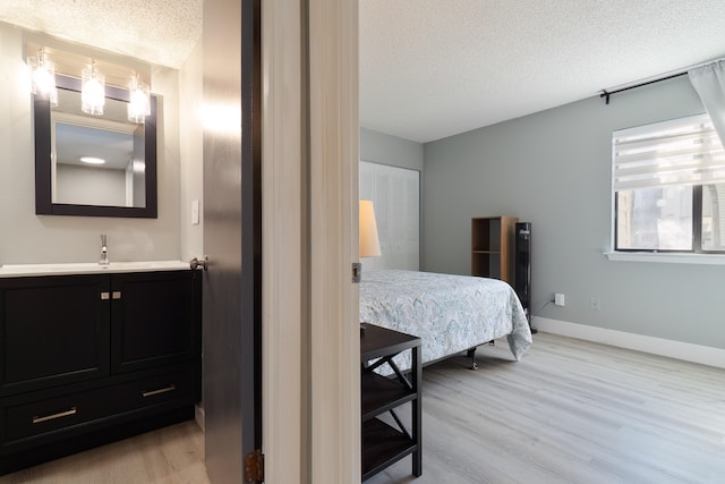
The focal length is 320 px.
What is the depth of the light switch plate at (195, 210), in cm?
186.6
